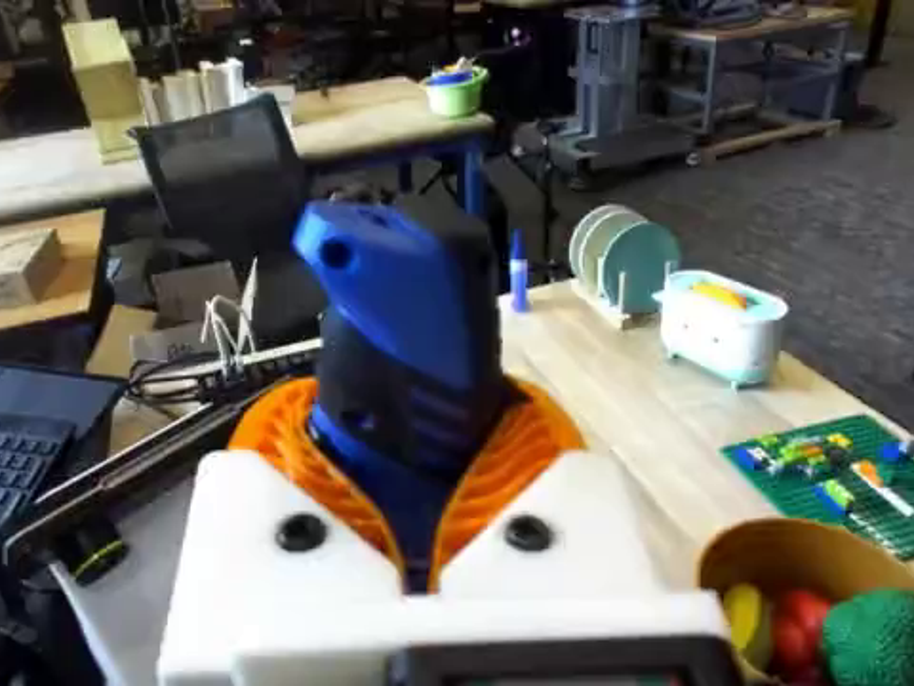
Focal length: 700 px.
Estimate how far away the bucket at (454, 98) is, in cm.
217.8
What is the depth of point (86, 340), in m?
1.456
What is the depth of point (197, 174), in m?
1.905
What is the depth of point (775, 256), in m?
2.929
